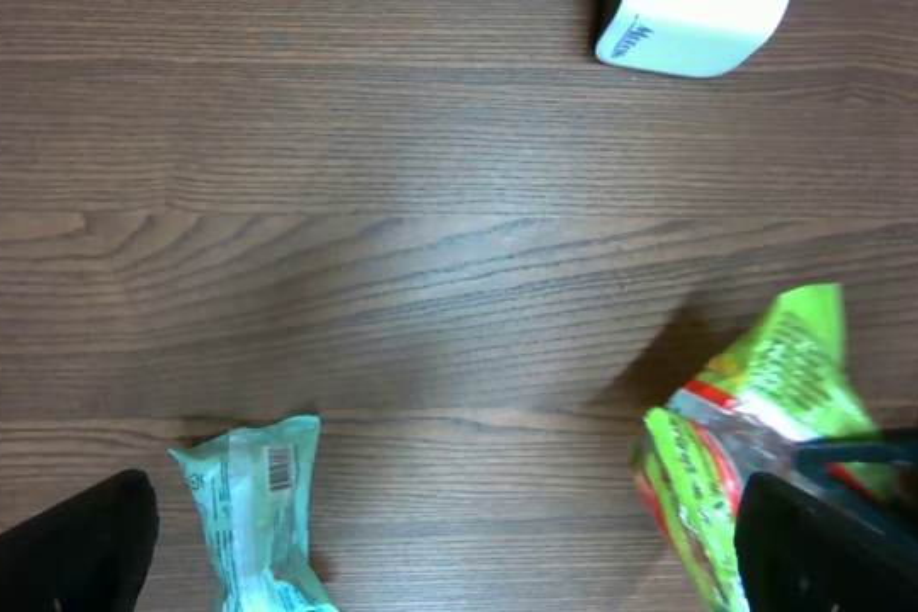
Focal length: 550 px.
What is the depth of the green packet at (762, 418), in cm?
29.2
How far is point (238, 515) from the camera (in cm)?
30.0
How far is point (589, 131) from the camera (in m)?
0.347
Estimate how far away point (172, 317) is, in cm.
33.1
